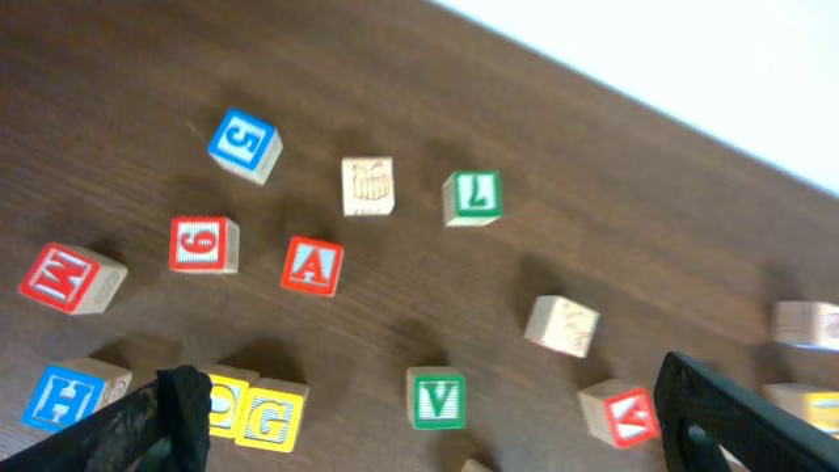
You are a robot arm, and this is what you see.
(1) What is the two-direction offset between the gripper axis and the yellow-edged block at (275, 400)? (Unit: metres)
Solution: 0.082 to the left and 0.118 down
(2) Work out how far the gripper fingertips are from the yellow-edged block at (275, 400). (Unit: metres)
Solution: 0.178
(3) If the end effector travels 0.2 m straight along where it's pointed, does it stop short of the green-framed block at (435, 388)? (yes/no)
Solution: no
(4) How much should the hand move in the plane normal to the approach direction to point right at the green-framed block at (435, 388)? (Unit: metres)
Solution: 0.010 to the right and 0.122 down
